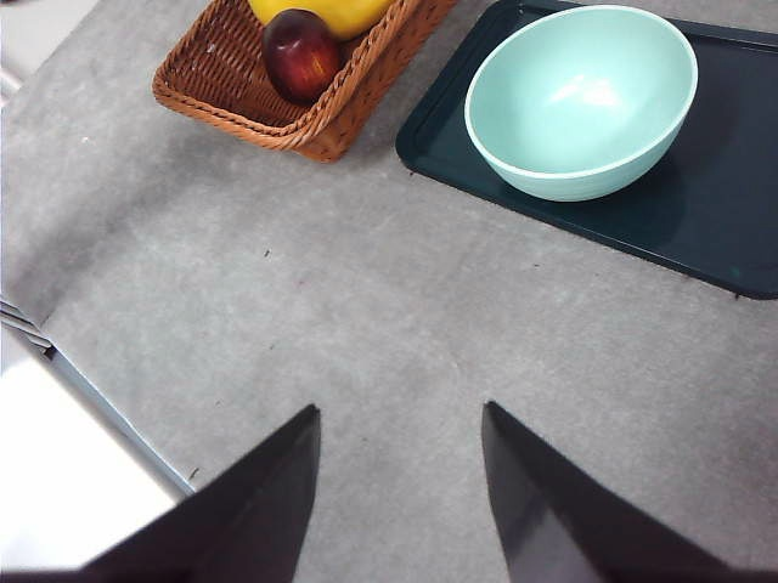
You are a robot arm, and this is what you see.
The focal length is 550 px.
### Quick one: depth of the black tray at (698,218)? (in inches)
Close to 12.0 inches.

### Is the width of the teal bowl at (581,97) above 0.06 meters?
yes

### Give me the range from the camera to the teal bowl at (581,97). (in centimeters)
About 36.1 centimeters from the camera.

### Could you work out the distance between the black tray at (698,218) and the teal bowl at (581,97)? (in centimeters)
Best guess: 11.3 centimeters.

